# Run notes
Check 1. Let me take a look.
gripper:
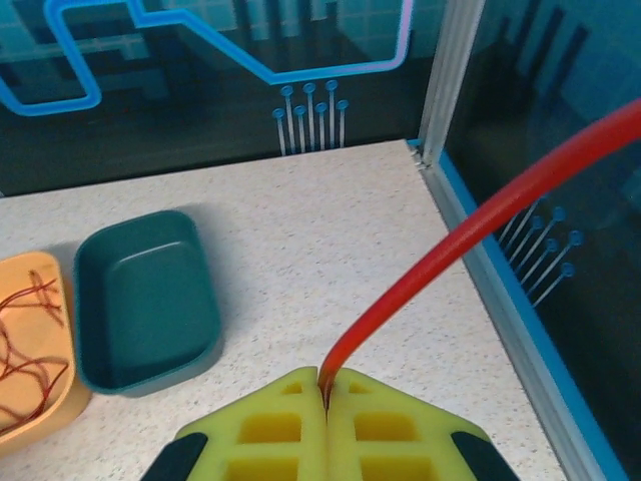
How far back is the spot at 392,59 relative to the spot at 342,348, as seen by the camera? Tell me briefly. Around 54.6 centimeters deeper.
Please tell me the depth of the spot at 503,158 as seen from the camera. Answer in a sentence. Its depth is about 55.7 centimeters.
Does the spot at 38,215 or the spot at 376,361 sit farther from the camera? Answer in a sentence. It's the spot at 38,215.
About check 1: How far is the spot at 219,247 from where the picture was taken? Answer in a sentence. It's 60.4 centimeters away.
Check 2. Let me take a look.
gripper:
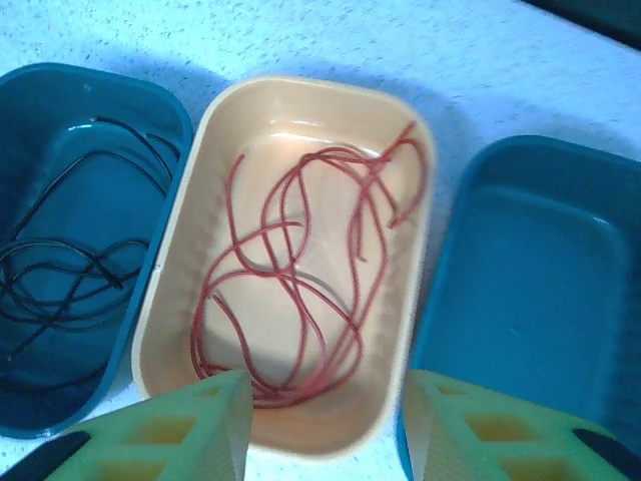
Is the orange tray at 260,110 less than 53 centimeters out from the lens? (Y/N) Y.
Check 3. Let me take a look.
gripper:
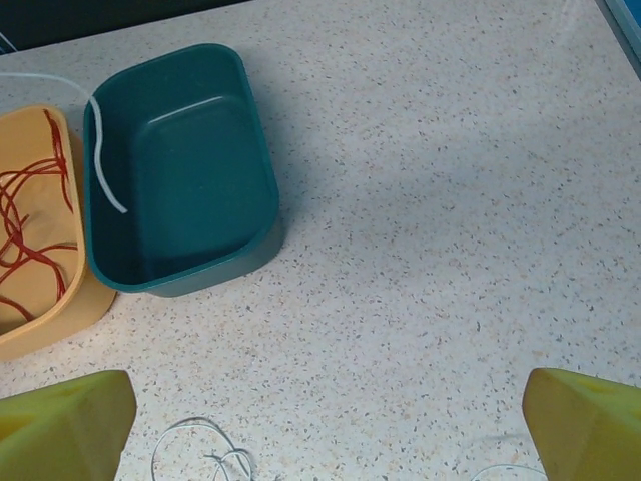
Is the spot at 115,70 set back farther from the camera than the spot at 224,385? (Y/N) Y.
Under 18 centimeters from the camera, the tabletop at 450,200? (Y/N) N.
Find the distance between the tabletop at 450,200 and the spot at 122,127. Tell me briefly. Roughly 34.8 centimeters.
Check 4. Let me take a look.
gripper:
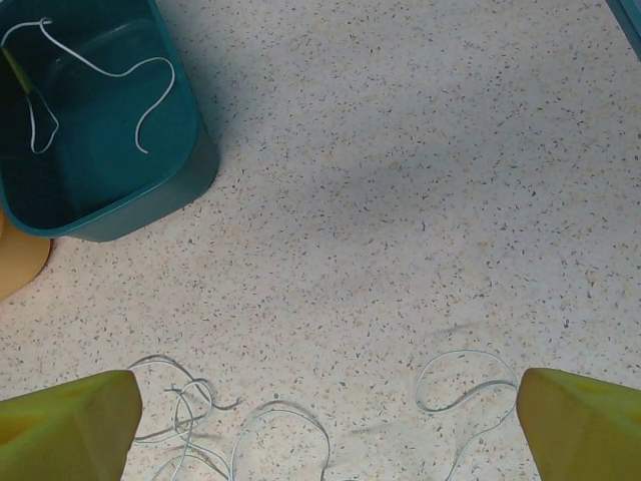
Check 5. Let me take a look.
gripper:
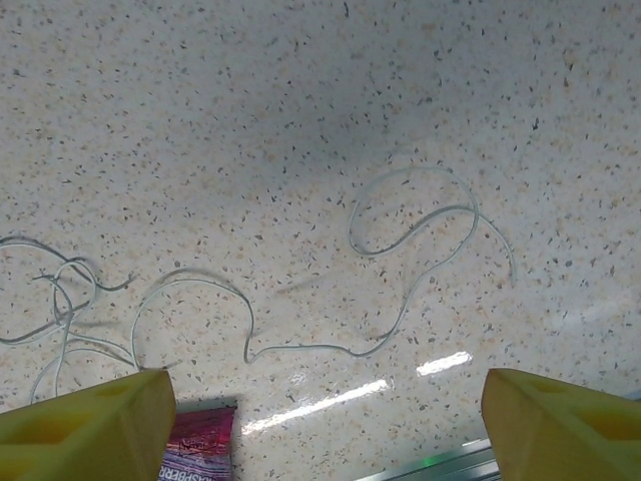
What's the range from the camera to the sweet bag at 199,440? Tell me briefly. About 20.6 centimeters from the camera.
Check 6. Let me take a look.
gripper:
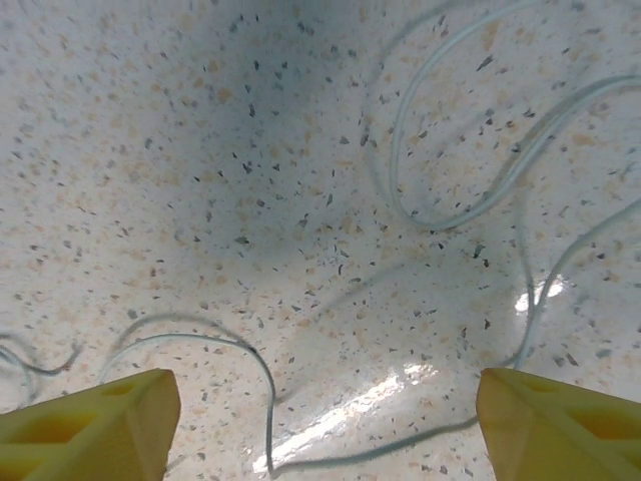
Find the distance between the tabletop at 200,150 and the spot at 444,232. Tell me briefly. 7.8 centimeters or so.
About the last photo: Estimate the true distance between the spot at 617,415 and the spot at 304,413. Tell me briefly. About 8.9 centimeters, straight-line.
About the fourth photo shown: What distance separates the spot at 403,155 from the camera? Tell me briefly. Looks like 32.0 centimeters.
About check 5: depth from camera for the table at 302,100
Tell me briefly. Roughly 21.4 centimeters.
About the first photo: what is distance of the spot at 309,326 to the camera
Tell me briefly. 52.3 centimeters.
